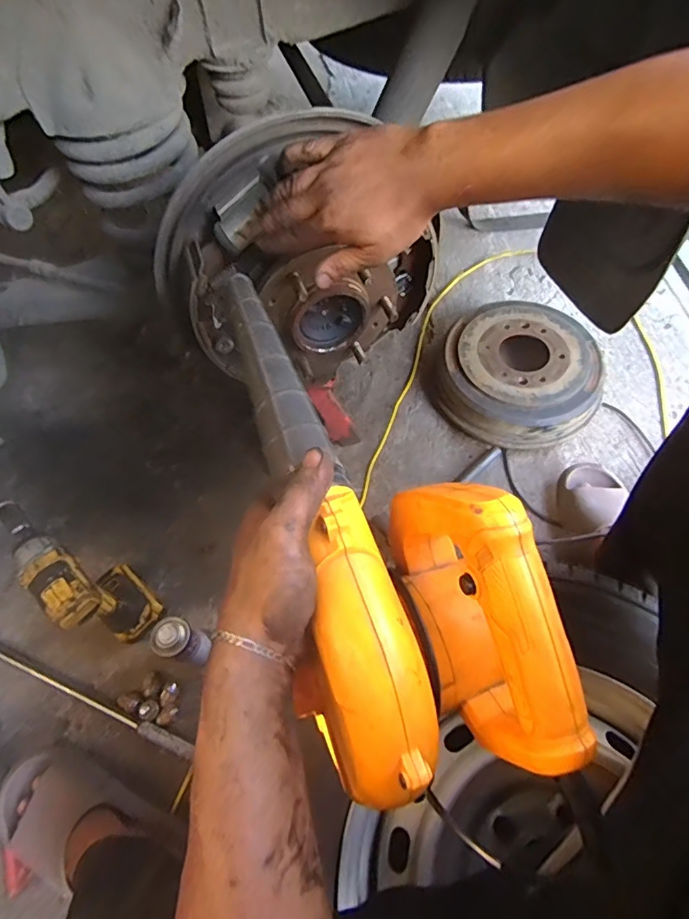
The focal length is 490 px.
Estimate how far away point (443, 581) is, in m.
0.265
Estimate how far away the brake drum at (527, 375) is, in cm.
95.4
